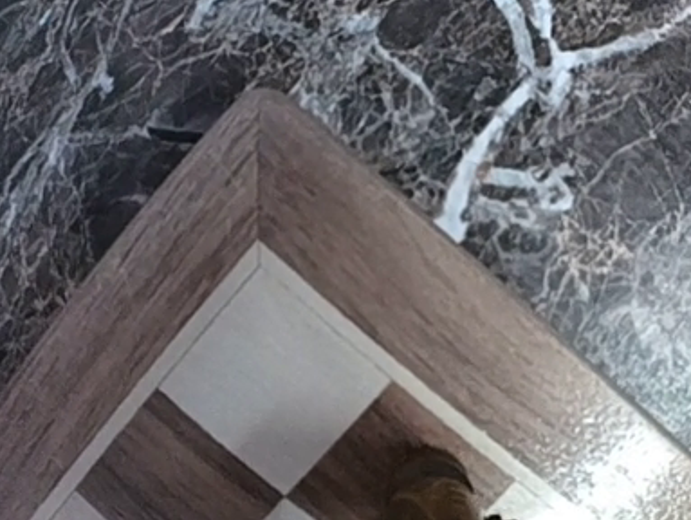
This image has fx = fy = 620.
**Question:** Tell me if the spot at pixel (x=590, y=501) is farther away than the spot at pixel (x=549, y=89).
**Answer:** no

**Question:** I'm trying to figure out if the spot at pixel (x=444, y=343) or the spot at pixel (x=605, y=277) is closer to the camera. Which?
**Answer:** the spot at pixel (x=444, y=343)

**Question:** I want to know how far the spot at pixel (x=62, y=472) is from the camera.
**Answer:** about 4 inches

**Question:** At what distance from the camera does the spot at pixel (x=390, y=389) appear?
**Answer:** about 4 inches

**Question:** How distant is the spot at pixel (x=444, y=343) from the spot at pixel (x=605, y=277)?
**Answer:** about 2 inches

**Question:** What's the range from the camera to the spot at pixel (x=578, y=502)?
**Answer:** about 4 inches

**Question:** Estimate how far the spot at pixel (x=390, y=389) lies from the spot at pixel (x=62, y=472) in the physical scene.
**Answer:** about 3 inches

